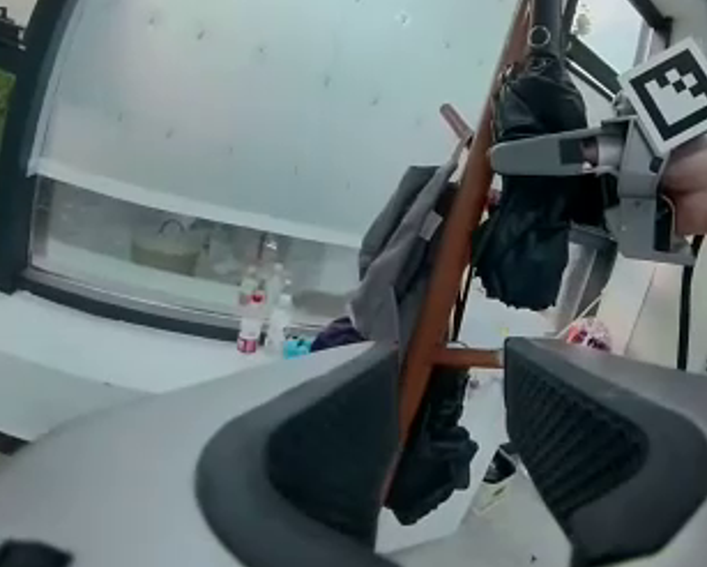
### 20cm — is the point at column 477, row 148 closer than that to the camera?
no

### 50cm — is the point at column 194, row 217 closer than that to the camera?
no

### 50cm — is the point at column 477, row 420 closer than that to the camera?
no

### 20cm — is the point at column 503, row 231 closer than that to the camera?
no

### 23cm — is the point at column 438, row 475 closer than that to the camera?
no

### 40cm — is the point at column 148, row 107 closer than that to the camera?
no

